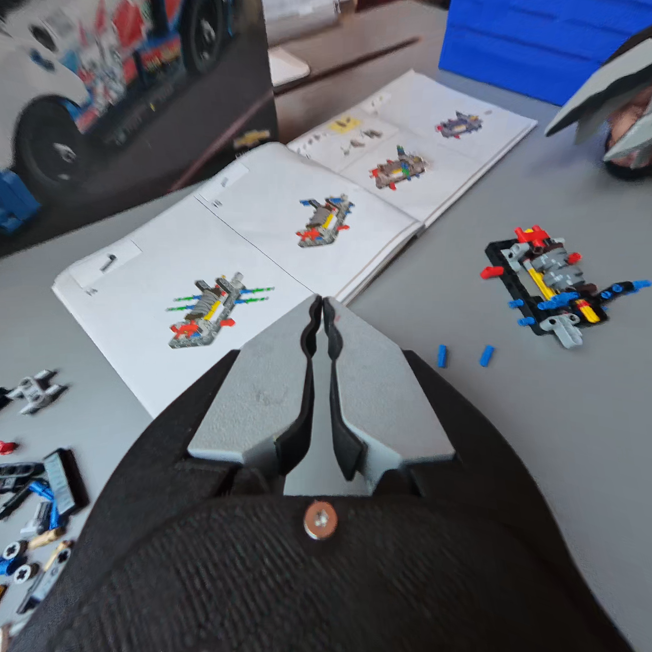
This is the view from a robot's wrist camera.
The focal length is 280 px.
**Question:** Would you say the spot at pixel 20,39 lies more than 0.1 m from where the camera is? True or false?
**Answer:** true

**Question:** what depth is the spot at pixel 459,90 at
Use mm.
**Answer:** 405 mm

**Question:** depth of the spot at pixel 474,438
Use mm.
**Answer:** 68 mm

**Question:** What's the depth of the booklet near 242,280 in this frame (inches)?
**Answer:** 9.2 in

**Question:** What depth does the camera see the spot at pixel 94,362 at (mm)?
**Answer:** 199 mm

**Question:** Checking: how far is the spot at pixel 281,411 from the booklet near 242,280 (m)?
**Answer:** 0.180 m

